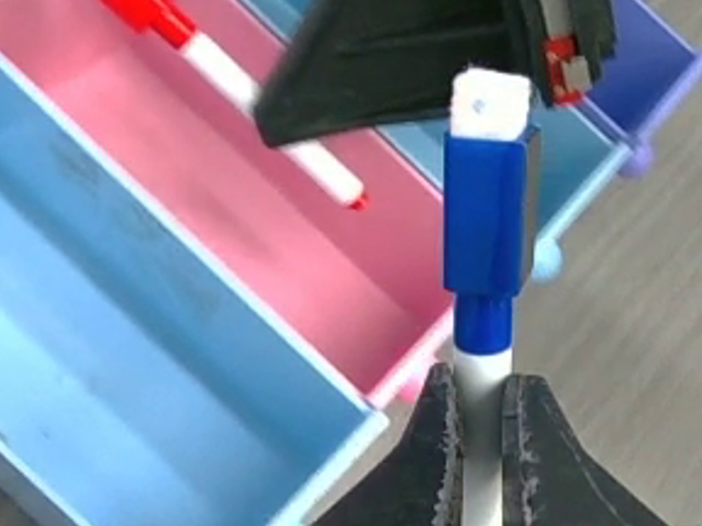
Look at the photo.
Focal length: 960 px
Which sits further from the lens, pixel column 271, row 390 or pixel column 383, row 69?

pixel column 271, row 390

Pixel column 271, row 390 is how far from pixel column 634, row 351?

17.2 cm

Guess how far pixel column 634, row 351 is from the lens.

40.1 cm

Which sits in front relative to the camera, pixel column 230, row 410 or pixel column 515, row 110?

pixel column 515, row 110

